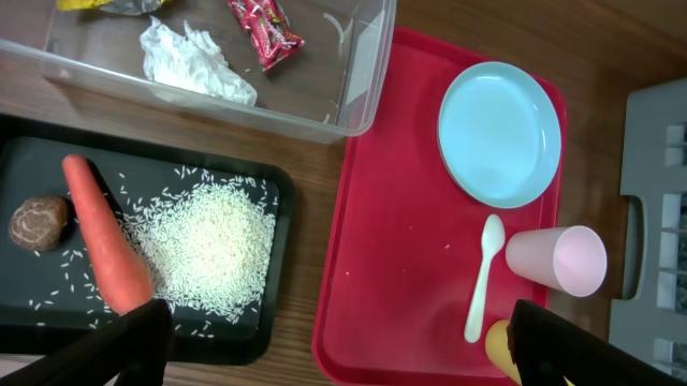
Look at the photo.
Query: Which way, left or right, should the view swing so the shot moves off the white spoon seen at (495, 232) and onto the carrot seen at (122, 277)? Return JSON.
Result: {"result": "left"}
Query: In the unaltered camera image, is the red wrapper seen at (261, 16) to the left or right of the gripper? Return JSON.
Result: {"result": "left"}
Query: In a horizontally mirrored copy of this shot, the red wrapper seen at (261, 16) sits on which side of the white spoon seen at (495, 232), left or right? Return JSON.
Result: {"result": "right"}
